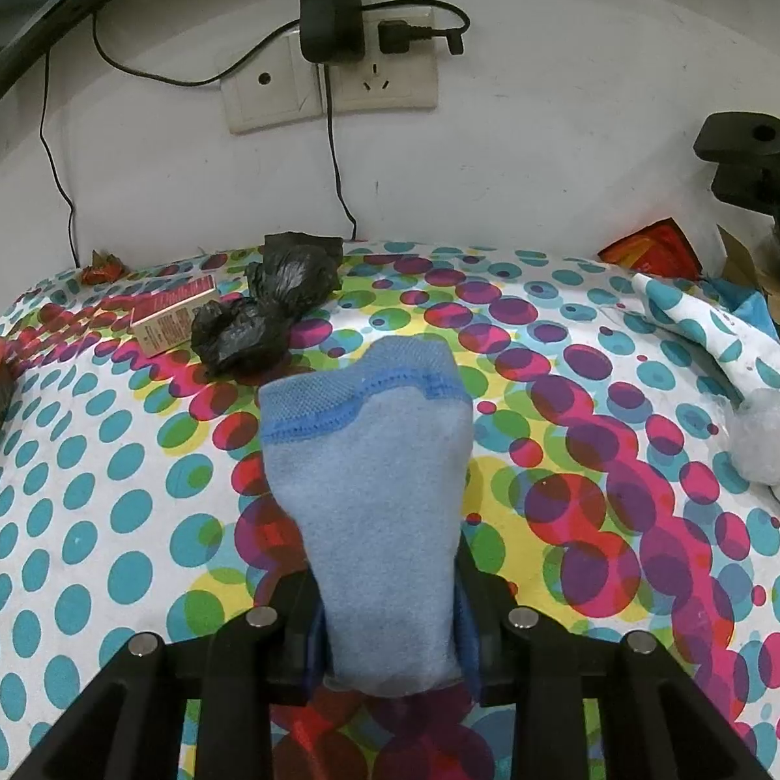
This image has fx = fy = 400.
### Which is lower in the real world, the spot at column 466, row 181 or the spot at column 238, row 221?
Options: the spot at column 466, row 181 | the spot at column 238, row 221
the spot at column 238, row 221

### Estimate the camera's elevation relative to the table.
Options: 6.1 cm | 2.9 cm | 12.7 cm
12.7 cm

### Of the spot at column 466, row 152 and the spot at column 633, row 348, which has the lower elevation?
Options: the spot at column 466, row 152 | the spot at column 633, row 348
the spot at column 633, row 348

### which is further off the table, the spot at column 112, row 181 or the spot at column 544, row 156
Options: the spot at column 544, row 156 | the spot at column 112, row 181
the spot at column 112, row 181

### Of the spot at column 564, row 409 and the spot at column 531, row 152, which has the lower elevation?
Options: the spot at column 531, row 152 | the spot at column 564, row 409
the spot at column 564, row 409

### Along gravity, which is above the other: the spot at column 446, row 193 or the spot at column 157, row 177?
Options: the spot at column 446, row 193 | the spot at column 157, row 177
the spot at column 157, row 177

